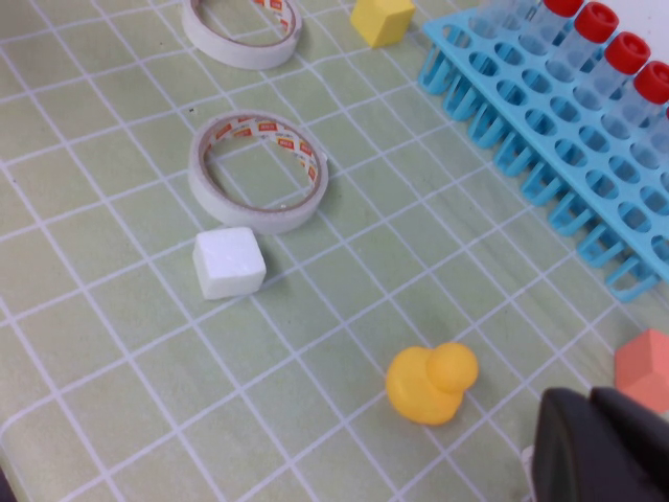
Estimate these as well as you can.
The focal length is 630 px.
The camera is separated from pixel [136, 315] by 36.3 cm.
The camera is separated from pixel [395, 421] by 37.6 cm.
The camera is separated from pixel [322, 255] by 42.4 cm.
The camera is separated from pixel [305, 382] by 37.2 cm.
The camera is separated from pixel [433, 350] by 37.7 cm.
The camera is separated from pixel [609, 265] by 50.3 cm.
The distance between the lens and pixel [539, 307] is 45.8 cm.
